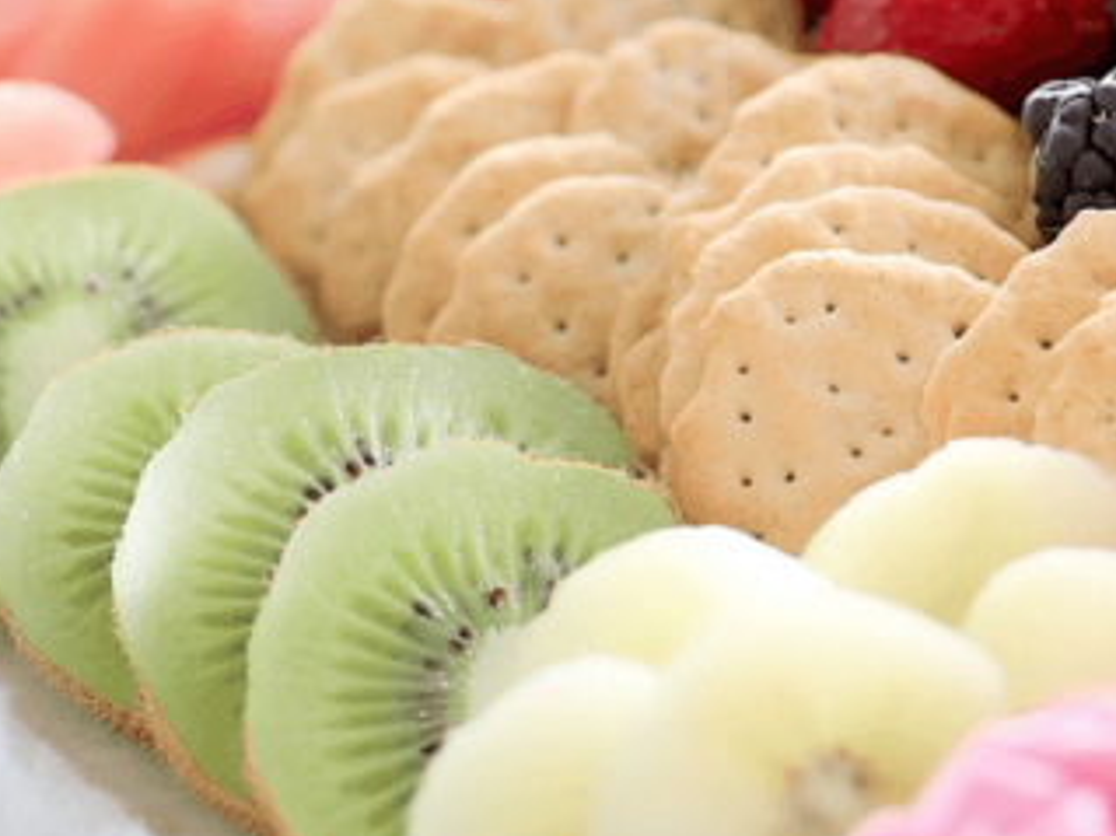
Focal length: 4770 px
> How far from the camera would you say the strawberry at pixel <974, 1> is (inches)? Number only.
22.7
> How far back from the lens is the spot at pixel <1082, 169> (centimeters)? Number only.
53.5
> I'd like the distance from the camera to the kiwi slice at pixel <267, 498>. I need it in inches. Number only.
19.8
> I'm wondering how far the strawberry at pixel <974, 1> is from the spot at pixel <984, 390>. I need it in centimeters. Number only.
8.0
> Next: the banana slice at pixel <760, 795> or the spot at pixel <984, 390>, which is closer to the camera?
banana slice at pixel <760, 795>
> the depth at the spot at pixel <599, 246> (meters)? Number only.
0.561
